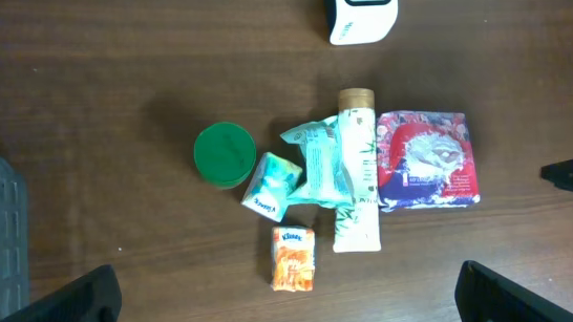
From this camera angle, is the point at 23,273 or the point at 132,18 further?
the point at 132,18

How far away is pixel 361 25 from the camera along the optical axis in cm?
46.3

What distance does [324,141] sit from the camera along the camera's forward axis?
42.5 cm

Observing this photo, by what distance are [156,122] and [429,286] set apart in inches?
16.92

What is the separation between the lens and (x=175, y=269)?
413 mm

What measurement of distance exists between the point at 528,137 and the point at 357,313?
0.392 meters

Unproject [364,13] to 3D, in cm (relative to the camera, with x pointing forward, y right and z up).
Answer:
(44.7, 10.3, 19.5)

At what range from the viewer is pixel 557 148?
547 millimetres

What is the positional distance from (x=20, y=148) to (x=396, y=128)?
457 mm

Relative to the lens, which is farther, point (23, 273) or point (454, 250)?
point (454, 250)

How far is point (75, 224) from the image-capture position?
40.0 centimetres

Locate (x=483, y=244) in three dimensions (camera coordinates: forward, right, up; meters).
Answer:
(0.493, 0.290, -0.124)

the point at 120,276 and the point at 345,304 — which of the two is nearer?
the point at 120,276

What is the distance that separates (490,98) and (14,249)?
0.663m

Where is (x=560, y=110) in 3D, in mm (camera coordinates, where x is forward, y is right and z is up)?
(561, 462, 85)

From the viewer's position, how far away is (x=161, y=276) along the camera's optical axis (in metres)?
0.409

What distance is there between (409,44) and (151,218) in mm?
449

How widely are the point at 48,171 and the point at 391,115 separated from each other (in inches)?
16.79

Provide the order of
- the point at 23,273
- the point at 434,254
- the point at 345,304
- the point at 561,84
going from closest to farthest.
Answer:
1. the point at 23,273
2. the point at 345,304
3. the point at 434,254
4. the point at 561,84

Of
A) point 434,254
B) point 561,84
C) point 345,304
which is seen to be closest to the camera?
point 345,304

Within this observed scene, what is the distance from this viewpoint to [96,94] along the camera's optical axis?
42.9 centimetres

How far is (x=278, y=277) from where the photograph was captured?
1.338 feet

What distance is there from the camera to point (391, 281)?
46.0cm
